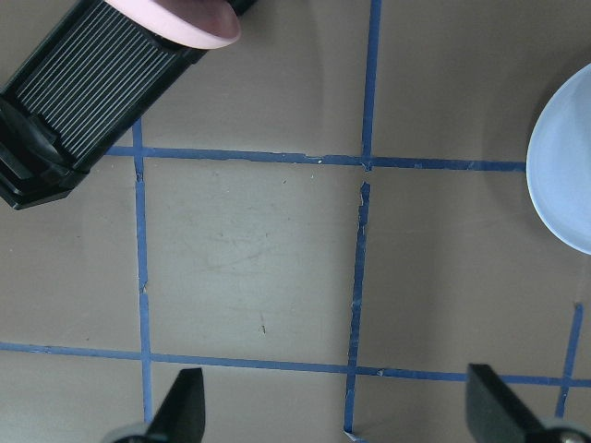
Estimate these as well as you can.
| closer: point (510, 66) or point (216, 283) | Point (510, 66). |
| point (486, 42) / point (234, 65) distance | 25 cm. |
| sensor-to-point (147, 105) distance | 44 cm. |
| camera depth of point (234, 65) | 43 cm. |
| point (486, 42) distance from lens | 41 cm. |
| point (284, 429) distance from lens | 52 cm. |
